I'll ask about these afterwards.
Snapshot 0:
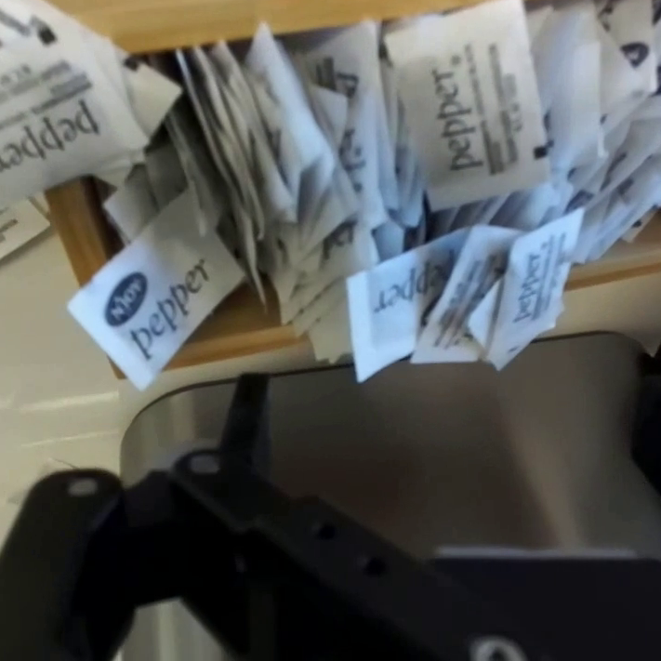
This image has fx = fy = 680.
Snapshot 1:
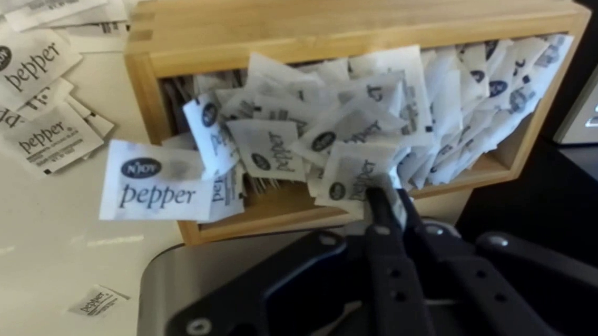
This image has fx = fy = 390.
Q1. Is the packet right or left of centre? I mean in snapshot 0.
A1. Left

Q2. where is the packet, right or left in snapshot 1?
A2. Left

